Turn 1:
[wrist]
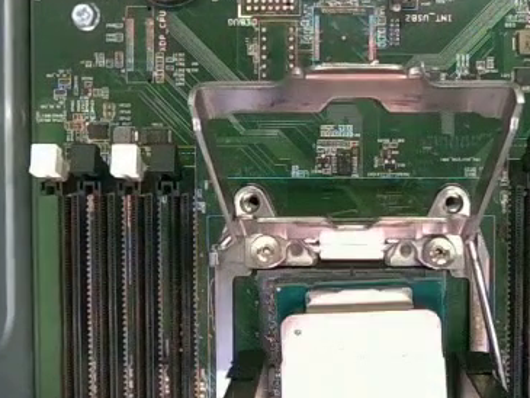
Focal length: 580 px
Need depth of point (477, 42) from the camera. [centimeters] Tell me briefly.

It's 15.1 cm away.

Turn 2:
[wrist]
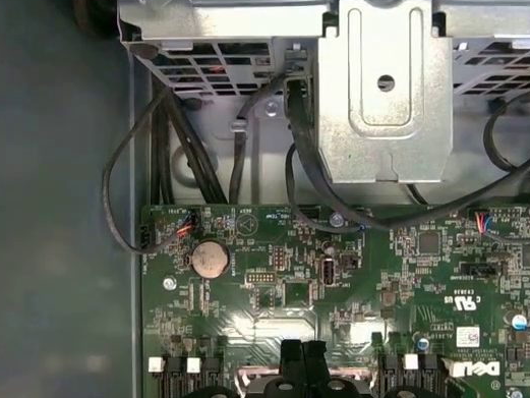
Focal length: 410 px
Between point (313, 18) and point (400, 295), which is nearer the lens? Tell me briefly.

Pretty sure it's point (313, 18).

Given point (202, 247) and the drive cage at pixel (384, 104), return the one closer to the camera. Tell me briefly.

The drive cage at pixel (384, 104), by the look of it.

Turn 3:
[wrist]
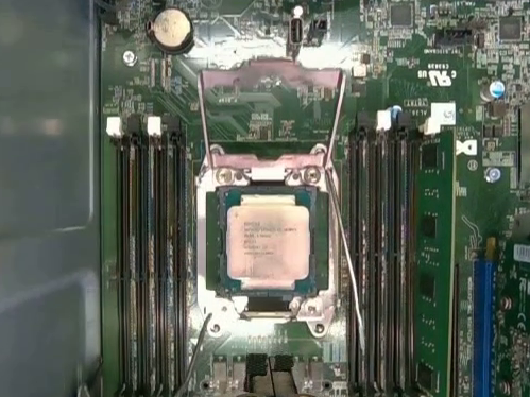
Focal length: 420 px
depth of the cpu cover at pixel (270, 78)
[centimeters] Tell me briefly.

Roughly 22.8 cm from the viewpoint.

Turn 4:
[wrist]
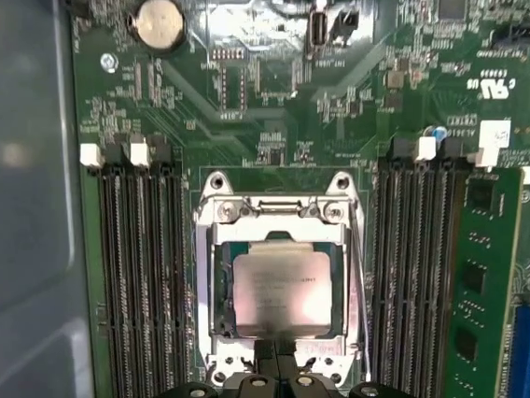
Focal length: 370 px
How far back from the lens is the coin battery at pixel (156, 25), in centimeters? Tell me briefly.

Depth: 15.4 cm.

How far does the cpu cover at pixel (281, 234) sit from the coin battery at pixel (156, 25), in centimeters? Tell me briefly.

approx 10.2 cm

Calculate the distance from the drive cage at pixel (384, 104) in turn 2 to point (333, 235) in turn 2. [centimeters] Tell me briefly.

Straight line: 9.9 cm.

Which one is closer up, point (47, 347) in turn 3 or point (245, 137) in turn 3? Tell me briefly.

The closer one is point (47, 347) in turn 3.

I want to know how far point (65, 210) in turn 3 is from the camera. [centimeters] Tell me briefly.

The camera is 18.9 cm from point (65, 210) in turn 3.

